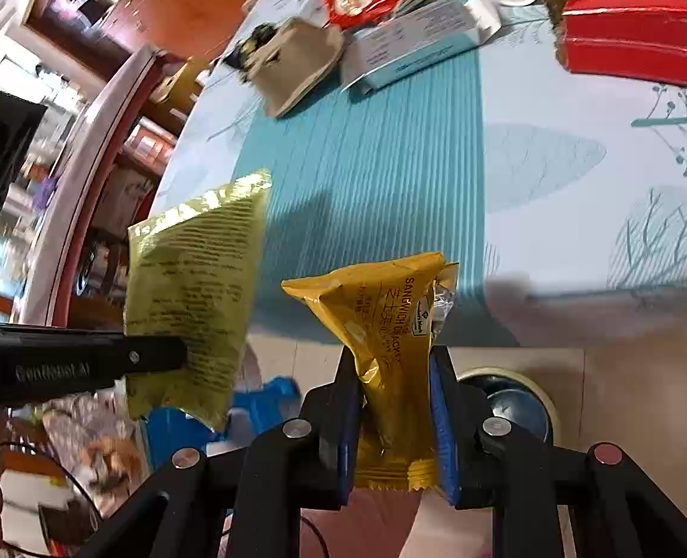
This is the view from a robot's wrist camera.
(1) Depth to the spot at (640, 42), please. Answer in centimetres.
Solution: 11.3
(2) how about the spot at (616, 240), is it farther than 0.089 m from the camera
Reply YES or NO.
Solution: YES
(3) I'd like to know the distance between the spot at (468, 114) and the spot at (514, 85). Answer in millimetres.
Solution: 36
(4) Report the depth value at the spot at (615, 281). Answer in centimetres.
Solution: 12.7
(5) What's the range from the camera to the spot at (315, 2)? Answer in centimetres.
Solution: 30.3
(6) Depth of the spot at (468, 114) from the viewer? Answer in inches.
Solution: 7.7
